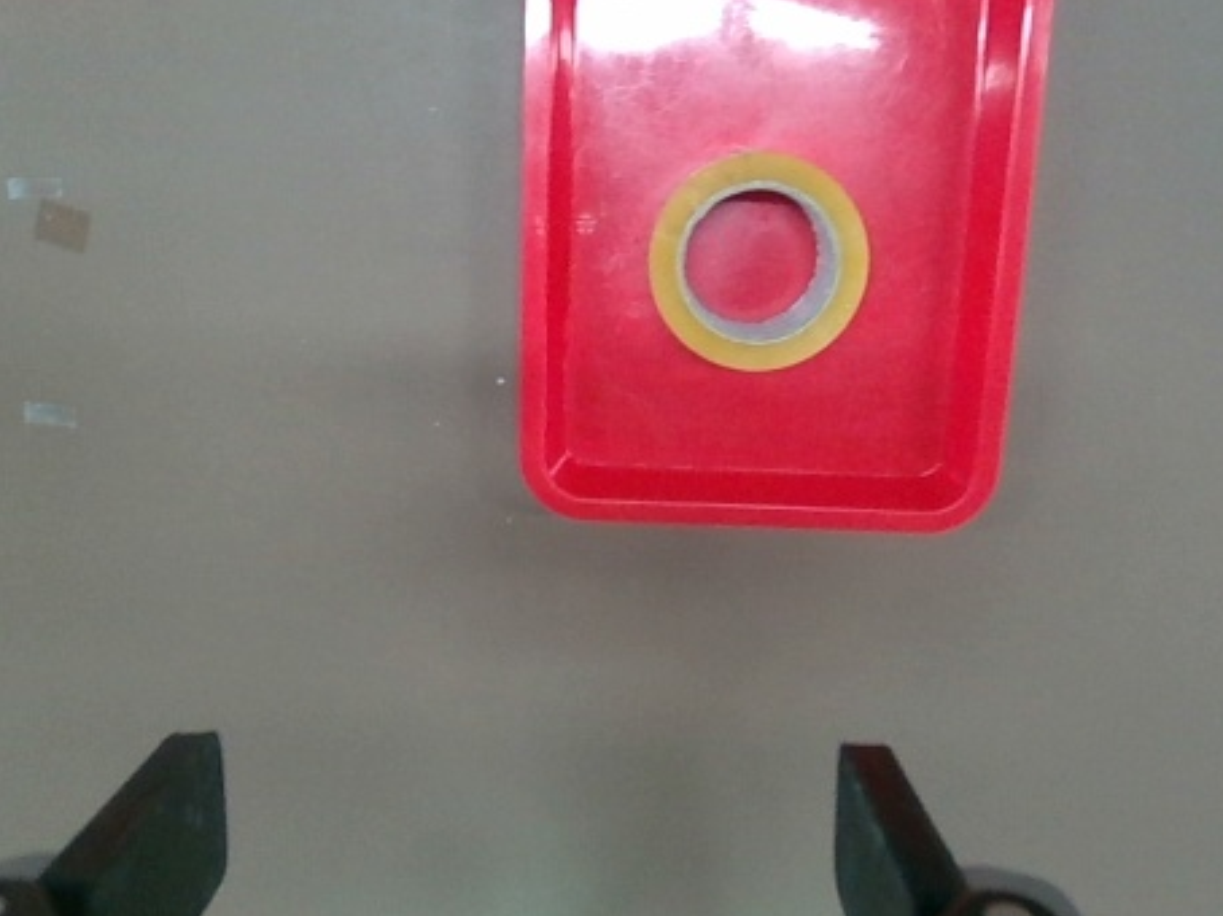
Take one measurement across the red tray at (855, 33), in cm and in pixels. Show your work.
Real size ≈ 25.8 cm
Edges: (525, 198), (1026, 214)
Apparent size = √((1026 - 525)² + (214 - 198)²) = 501 px
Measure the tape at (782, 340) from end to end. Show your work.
Real size ≈ 11.6 cm
Edges: (759, 152), (759, 370)
Apparent size = 370 - 152 = 218 px
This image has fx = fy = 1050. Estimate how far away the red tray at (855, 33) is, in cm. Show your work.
Depth = focal length × real size / apparent size = 1050 × 25.8 / 501 = 54.1 cm
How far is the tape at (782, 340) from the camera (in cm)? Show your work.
Depth = focal length × real size / apparent size = 1050 × 11.6 / 218 = 55.9 cm
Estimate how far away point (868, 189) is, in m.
0.569
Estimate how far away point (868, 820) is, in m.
0.128
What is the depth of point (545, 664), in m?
0.638
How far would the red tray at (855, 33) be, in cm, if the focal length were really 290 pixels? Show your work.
Depth = focal length × real size / apparent size = 290 × 25.8 / 501 = 14.9 cm
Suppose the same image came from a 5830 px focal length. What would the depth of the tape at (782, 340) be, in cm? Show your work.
Depth = focal length × real size / apparent size = 5830 × 11.6 / 218 = 310.2 cm
